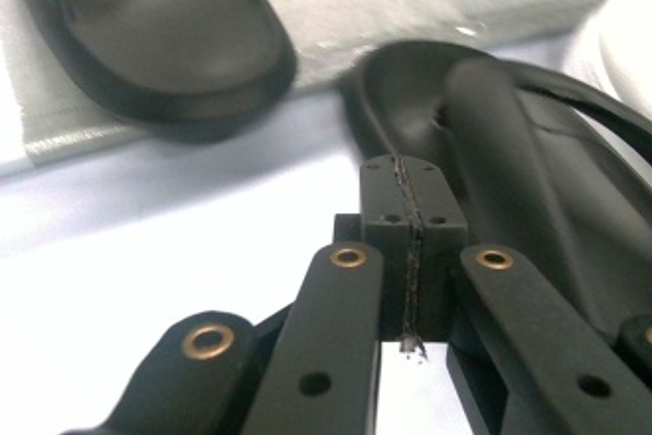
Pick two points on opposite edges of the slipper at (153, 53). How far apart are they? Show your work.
Actual size ≈ 9.1 cm
Opposite edges: (56, 53), (293, 53)
Size in pixels = 293 − 56 = 237 px
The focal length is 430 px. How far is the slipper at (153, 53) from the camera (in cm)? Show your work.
Depth = focal length × actual size ÷ size in pixels = 430 × 9.1 ÷ 237 = 16.5 cm
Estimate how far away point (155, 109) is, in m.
0.151
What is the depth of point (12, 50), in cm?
19.9
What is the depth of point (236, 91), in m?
0.161
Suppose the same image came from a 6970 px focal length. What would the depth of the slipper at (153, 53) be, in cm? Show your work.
Depth = focal length × actual size ÷ size in pixels = 6970 × 9.1 ÷ 237 = 267.6 cm
